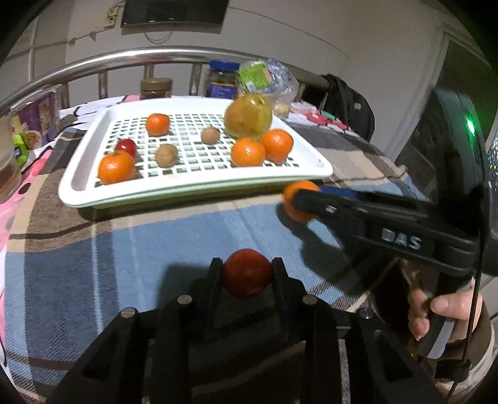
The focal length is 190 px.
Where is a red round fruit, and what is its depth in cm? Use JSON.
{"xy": [246, 273], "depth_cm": 10.1}
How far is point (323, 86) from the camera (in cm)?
60.5
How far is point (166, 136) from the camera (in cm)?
23.9
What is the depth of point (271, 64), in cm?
34.7
